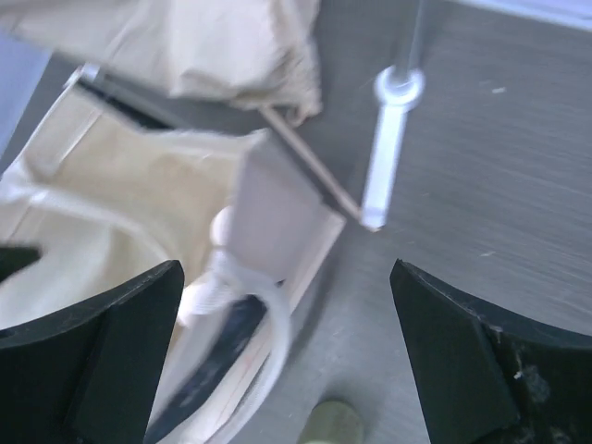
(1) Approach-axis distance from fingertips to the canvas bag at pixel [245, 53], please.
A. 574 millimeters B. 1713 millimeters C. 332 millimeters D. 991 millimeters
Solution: C
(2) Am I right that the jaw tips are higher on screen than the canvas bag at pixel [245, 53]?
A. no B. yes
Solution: A
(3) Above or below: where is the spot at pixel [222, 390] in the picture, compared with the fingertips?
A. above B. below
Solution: B
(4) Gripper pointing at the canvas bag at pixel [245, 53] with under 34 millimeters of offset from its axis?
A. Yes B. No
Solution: B
